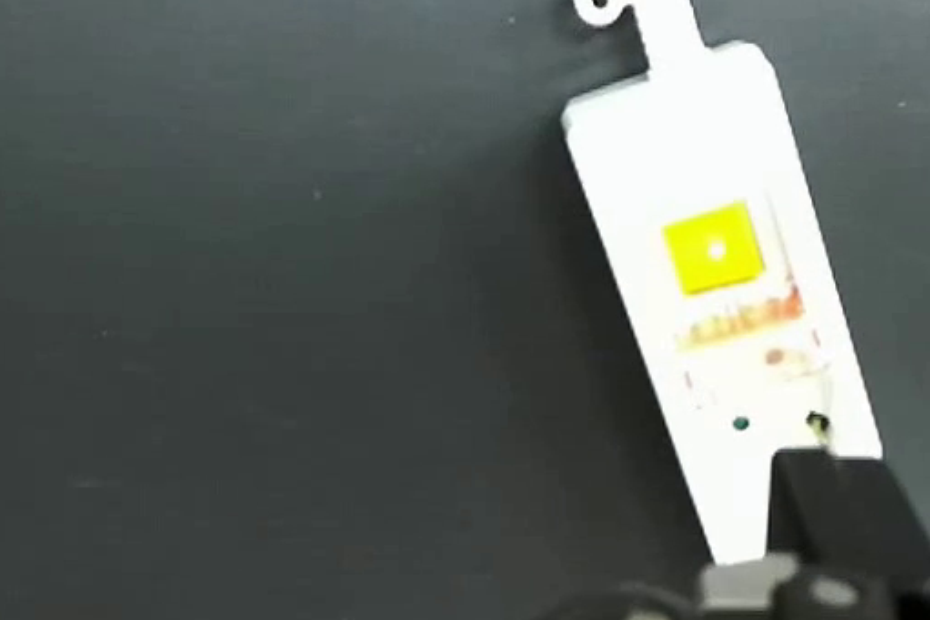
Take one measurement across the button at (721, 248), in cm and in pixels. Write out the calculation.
True size: about 2.1 cm
Endpoints: (673, 264), (758, 236)
Apparent size = sqrt((758 - 673)^2 + (264 - 236)^2) = 89 px
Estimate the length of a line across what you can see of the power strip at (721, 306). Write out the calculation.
True size: about 4.9 cm
Endpoints: (636, 337), (830, 269)
Apparent size = sqrt((830 - 636)^2 + (337 - 269)^2) = 206 px
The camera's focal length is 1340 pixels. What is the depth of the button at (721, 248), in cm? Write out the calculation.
Distance from the camera = focal length * true size / apparent size = 1340 * 2.1 / 89 = 31.6 cm
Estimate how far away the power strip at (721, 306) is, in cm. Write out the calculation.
Distance from the camera = focal length * true size / apparent size = 1340 * 4.9 / 206 = 31.9 cm
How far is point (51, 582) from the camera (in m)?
0.384
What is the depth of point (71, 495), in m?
0.374
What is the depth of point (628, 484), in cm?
37.8
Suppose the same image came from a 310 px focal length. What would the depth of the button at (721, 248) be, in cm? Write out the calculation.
Distance from the camera = focal length * true size / apparent size = 310 * 2.1 / 89 = 7.3 cm
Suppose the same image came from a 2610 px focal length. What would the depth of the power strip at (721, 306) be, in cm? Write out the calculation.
Distance from the camera = focal length * true size / apparent size = 2610 * 4.9 / 206 = 62.1 cm
